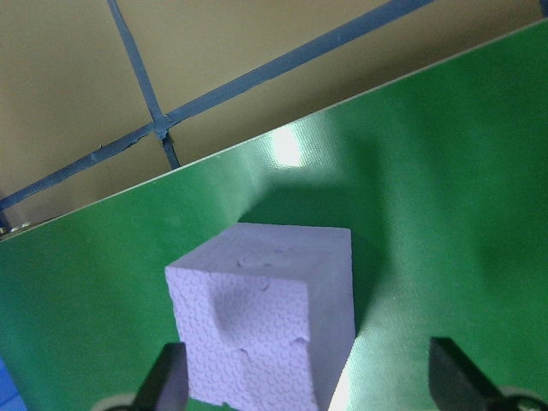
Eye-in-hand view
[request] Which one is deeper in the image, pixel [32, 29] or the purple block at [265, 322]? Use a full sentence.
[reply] Between the purple block at [265, 322] and pixel [32, 29], the one lying at greater depth is pixel [32, 29].
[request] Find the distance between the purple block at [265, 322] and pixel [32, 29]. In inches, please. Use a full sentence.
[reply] Measured in 3D, the distance from the purple block at [265, 322] to pixel [32, 29] is 12.6 in.
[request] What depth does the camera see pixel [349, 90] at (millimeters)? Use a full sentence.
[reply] The camera sees pixel [349, 90] at a depth of 232 mm.
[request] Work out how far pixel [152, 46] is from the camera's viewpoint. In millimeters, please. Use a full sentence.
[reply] From the lens, pixel [152, 46] is about 279 mm away.
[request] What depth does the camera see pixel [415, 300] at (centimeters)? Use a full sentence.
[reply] Pixel [415, 300] is at a depth of 17.6 cm.
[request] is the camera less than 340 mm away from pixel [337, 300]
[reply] yes
